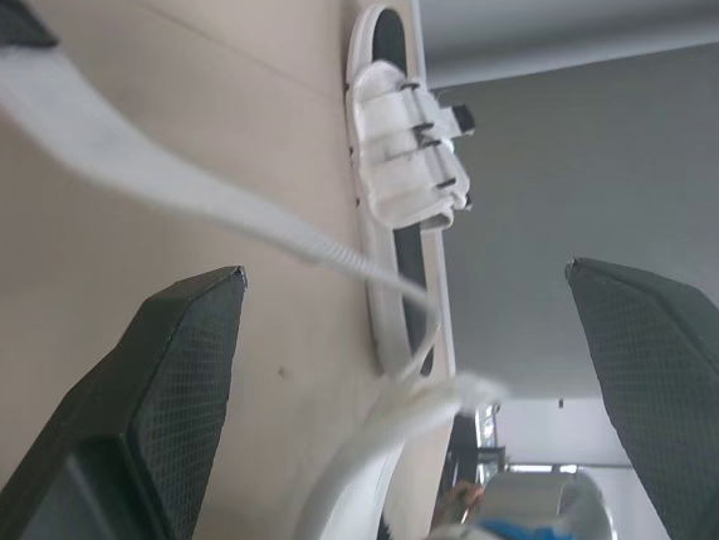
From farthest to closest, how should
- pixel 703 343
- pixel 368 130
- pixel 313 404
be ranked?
pixel 368 130
pixel 313 404
pixel 703 343

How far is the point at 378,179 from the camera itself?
0.319 metres

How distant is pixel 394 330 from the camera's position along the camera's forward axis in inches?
12.64

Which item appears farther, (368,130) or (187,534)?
(368,130)

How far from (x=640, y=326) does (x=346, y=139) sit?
0.263 metres

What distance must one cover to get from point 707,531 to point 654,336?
0.026m

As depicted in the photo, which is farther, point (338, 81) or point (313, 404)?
point (338, 81)

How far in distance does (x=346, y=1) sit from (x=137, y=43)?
0.253 metres

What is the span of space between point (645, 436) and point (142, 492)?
0.073 m

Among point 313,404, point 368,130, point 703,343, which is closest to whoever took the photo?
point 703,343

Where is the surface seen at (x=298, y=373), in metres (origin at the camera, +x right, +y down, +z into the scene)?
(-0.026, 0.044, 0.216)

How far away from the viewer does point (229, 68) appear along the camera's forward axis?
0.614 feet

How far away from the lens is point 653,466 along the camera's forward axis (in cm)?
7.5

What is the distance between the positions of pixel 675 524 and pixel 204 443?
0.070 metres

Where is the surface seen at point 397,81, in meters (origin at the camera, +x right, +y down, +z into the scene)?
(0.024, -0.120, 0.312)

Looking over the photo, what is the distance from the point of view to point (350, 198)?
0.311m

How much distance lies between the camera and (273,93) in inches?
8.65

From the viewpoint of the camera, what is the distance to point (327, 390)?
24.6 centimetres

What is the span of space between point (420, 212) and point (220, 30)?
0.561ft

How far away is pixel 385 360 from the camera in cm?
32.8

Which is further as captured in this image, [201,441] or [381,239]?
[381,239]

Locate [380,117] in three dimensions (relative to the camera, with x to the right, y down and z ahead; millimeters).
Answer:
(13, -96, 311)

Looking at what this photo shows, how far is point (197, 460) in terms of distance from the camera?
74 millimetres
